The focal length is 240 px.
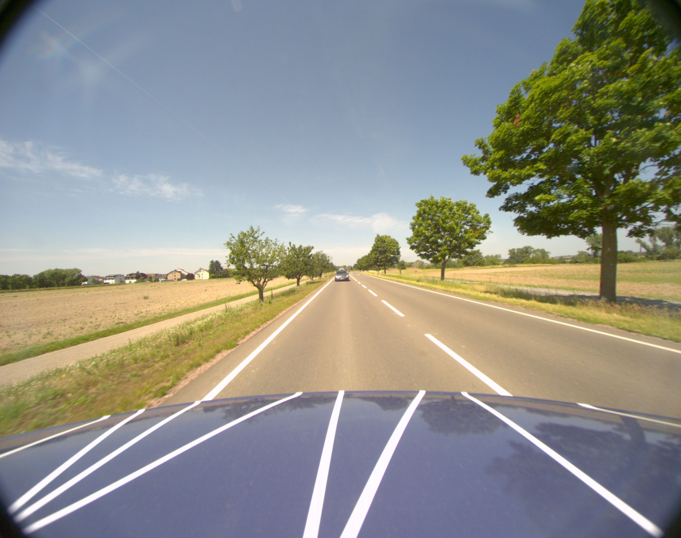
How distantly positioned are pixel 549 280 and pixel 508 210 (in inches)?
922

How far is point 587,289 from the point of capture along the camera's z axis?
60.8 feet

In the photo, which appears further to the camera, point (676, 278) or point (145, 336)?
point (676, 278)

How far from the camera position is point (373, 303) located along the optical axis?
11.4 meters

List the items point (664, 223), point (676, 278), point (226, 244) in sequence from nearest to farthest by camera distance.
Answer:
point (664, 223)
point (226, 244)
point (676, 278)

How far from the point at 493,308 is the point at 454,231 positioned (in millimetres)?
13431

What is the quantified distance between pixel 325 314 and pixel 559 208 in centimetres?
840

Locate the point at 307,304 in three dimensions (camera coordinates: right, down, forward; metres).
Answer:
(-1.67, 1.59, 11.58)

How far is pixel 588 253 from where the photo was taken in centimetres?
877

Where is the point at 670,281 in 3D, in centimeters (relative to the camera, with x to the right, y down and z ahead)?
(2815, 86, 2048)

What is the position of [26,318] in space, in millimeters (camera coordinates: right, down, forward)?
(-25314, 3727, 19208)

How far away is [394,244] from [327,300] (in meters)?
43.8

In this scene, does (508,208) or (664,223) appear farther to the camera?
(508,208)

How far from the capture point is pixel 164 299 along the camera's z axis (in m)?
29.7

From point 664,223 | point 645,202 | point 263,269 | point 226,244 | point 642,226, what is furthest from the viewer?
point 263,269

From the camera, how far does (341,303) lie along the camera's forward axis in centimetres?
1171

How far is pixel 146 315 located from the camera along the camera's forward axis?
18.0 metres

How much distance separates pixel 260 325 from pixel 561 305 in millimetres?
11094

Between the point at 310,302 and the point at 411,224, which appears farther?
the point at 411,224

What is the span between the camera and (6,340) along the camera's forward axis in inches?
465

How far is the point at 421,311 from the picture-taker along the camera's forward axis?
9074mm

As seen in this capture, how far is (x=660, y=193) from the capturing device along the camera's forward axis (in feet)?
20.3

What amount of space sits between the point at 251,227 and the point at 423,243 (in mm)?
15131
